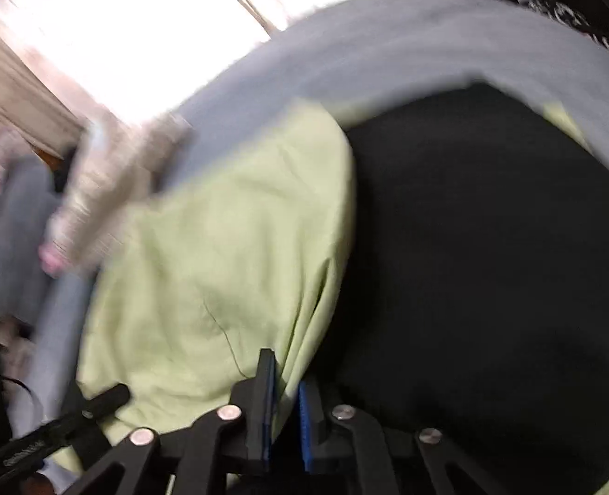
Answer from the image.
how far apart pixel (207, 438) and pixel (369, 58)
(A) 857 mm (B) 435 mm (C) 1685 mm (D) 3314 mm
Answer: B
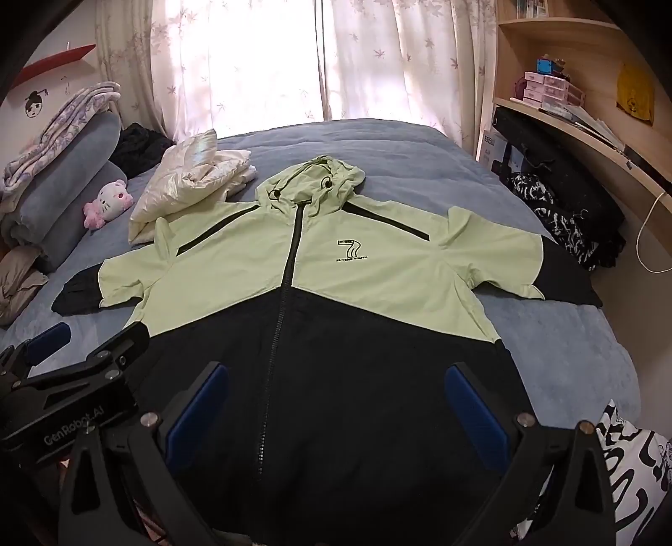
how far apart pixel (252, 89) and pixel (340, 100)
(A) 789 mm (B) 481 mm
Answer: B
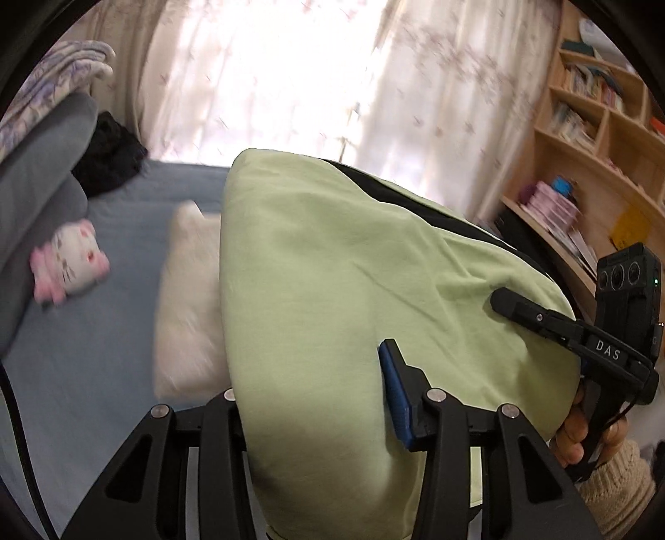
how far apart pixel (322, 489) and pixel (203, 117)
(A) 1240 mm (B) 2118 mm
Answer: A
